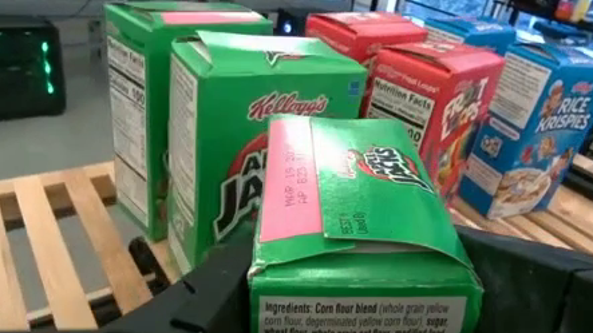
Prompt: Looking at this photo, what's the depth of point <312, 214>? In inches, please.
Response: about 3.3 inches

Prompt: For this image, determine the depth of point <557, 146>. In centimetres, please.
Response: about 31.3 centimetres

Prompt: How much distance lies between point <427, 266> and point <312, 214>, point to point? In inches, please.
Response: about 0.9 inches

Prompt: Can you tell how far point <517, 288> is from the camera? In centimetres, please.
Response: about 6.7 centimetres

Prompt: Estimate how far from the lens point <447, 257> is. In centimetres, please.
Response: about 7.9 centimetres

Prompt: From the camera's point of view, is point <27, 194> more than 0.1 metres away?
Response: yep

